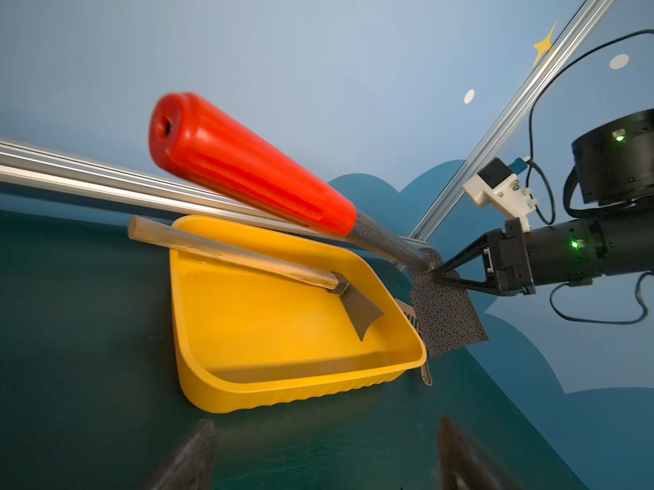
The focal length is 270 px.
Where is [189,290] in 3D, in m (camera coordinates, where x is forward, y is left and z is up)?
(0.344, 0.174, -0.056)

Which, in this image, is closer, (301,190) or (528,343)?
(301,190)

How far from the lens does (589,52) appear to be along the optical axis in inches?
22.06

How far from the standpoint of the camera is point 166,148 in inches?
3.49

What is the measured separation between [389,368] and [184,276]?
0.933 feet

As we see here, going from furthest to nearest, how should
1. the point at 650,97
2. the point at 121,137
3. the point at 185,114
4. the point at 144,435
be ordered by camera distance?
the point at 650,97, the point at 121,137, the point at 144,435, the point at 185,114

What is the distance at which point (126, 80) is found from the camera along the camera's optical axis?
309mm

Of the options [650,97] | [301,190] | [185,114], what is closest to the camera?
[185,114]

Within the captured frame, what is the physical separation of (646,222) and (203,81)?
0.455 meters

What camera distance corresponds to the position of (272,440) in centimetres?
26.1

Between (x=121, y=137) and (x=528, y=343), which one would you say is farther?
(x=528, y=343)

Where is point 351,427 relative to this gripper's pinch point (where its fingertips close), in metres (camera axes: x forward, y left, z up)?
(0.225, -0.030, -0.149)

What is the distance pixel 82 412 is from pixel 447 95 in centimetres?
65.2

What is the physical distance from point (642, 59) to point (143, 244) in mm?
875

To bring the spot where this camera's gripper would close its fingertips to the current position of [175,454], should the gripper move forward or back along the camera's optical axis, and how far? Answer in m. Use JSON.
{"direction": "back", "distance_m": 0.020}

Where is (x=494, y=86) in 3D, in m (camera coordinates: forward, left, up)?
(0.574, -0.335, 0.293)

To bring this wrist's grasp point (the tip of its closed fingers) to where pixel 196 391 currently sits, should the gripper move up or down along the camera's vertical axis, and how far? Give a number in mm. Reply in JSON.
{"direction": "down", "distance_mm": 60}

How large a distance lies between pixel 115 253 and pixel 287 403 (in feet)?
0.877

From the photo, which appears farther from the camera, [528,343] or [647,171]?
[528,343]

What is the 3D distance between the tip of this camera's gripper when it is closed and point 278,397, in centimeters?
19.7

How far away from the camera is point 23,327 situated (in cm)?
23.0

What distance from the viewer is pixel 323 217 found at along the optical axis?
15.0cm

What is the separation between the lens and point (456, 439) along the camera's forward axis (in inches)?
2.89

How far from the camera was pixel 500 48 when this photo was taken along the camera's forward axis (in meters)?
0.522

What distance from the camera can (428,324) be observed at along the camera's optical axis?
333 millimetres

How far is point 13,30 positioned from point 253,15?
0.215 meters

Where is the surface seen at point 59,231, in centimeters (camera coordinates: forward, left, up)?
(31.9, 31.1, 1.4)
